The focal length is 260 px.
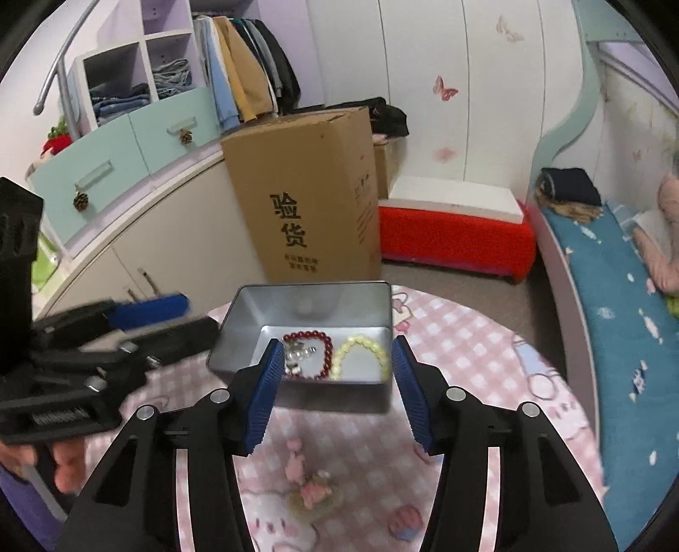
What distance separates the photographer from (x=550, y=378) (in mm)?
181

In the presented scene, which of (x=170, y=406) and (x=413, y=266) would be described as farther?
(x=413, y=266)

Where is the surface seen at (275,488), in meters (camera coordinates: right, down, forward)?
(-0.049, 0.169, 0.163)

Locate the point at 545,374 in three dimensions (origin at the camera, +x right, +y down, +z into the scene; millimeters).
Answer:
(210, 91, 187)

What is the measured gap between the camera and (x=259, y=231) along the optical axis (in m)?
1.005

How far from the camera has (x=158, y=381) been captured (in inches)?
9.86

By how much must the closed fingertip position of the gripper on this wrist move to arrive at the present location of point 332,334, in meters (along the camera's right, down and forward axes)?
(-0.004, 0.017, 0.142)

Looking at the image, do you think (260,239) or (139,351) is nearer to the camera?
(139,351)

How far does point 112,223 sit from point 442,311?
0.871m

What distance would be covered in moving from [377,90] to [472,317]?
1.284m

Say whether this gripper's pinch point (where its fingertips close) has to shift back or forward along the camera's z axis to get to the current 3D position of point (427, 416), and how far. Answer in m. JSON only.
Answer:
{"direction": "back", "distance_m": 0.060}

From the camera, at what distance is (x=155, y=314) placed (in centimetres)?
14.7

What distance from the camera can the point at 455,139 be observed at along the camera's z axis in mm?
1092

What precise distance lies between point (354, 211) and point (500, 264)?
79.9 centimetres

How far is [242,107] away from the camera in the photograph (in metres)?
0.798

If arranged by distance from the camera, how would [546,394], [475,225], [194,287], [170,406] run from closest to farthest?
[546,394] → [170,406] → [194,287] → [475,225]

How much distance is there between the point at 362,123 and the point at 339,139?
21.4 centimetres

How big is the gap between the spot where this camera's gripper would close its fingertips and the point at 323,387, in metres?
0.052

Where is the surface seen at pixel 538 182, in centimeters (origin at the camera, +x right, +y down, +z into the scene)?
(101.9, -50.1, 94.9)

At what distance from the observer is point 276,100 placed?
1008 millimetres

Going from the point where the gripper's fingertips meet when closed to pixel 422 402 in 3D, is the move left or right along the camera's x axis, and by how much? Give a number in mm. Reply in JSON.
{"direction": "right", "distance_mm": 27}

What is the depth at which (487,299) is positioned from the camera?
112.5 cm

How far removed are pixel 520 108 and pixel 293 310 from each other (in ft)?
4.574

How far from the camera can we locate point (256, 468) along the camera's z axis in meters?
0.177

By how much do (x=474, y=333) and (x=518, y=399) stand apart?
86 mm

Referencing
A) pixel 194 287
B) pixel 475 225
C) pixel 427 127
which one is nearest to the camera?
pixel 194 287

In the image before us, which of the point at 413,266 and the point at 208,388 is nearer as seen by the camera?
the point at 208,388
